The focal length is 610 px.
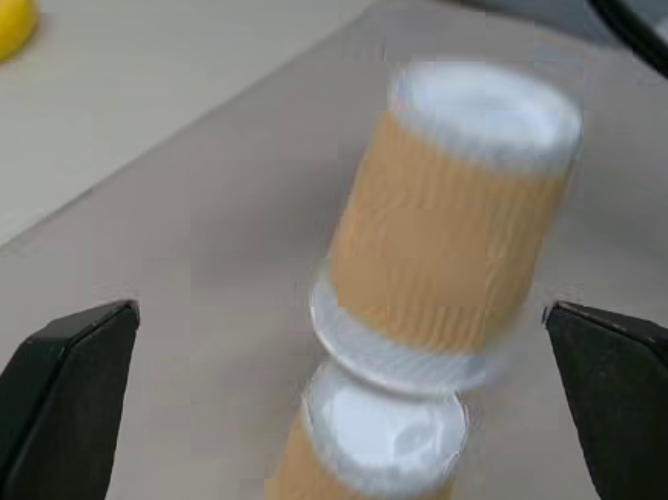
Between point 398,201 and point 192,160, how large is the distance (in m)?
0.291

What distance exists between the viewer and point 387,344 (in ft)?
0.564

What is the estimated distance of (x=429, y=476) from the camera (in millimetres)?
168

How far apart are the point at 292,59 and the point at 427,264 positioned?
454mm

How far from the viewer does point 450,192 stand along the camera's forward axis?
0.144 m

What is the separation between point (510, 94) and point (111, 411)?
0.121 m

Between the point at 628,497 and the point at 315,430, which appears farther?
the point at 315,430

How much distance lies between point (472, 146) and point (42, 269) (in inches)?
10.24

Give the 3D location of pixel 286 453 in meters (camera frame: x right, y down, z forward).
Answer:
(-0.015, 0.066, 0.191)

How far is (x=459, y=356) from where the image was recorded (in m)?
0.171

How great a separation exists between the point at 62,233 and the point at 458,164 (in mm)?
271

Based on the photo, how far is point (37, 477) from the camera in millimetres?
61

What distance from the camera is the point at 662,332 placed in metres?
0.082

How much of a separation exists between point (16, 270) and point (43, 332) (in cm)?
26.9

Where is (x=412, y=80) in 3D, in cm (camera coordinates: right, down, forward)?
(1.9, -4.2, 15.6)

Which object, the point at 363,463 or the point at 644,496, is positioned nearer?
the point at 644,496

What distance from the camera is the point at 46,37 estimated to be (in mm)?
532

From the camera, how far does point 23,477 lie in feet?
0.191

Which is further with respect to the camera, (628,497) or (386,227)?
(386,227)

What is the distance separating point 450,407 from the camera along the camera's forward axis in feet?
0.595

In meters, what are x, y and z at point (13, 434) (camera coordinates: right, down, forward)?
(-0.034, 0.019, 0.060)
